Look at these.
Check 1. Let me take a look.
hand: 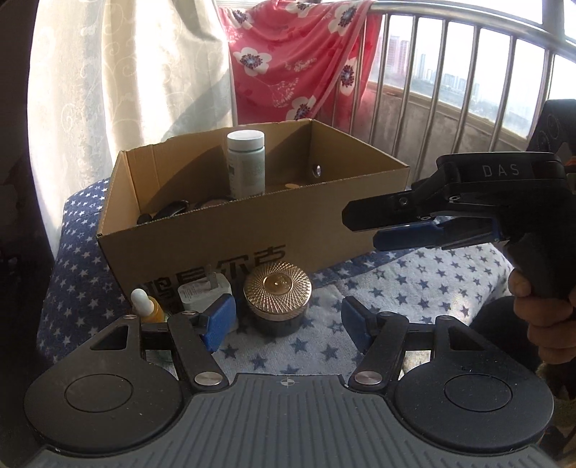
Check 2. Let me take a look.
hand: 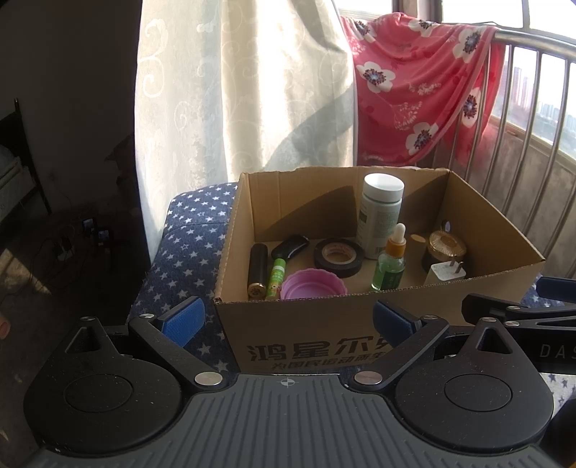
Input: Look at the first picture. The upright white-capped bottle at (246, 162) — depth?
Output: The upright white-capped bottle at (246, 162) appears at a camera distance of 13.0 in.
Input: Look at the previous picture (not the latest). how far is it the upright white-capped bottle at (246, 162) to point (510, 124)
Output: Point (510, 124) lies at a distance from the upright white-capped bottle at (246, 162) of about 35.2 in.
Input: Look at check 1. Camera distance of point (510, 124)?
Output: Relative to the camera, point (510, 124) sits at a depth of 24.7 in.
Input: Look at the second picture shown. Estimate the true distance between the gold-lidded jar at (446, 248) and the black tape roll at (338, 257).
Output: The actual distance between the gold-lidded jar at (446, 248) and the black tape roll at (338, 257) is close to 5.4 in.
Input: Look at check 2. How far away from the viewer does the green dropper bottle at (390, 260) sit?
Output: Looking through the camera, the green dropper bottle at (390, 260) is about 10.1 in away.
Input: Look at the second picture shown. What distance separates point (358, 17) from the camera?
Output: Looking through the camera, point (358, 17) is about 44.6 in away.
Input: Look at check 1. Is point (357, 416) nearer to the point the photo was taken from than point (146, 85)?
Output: yes
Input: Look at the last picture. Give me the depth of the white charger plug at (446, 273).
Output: The white charger plug at (446, 273) lies at roughly 10.1 in from the camera.
